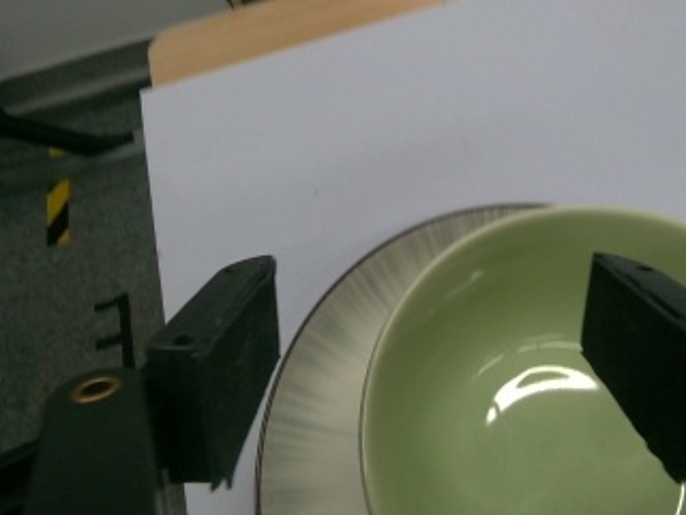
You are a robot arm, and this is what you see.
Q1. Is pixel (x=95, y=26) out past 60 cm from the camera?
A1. Yes.

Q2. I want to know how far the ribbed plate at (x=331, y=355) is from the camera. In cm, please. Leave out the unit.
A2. 17.5

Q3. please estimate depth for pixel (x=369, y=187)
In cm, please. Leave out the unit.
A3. 23.5

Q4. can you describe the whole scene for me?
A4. a glossy green bowl rests on a pale, streaky plate with a dark rim, on top of a white surface with a light wood edge showing behind it. dark gripper fingers reach in from the left and right. off to the left there's a grey floor with a bit of yellow and black striped tape.

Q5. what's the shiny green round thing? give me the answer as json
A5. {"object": "bowl"}

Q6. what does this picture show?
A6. a green bowl sits on a plate with a dark rim on a white surface, with black gripper fingers on either side.

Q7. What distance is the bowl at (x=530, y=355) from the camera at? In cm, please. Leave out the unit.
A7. 17.2

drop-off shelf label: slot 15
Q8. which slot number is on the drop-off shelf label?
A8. the label says slot 15.

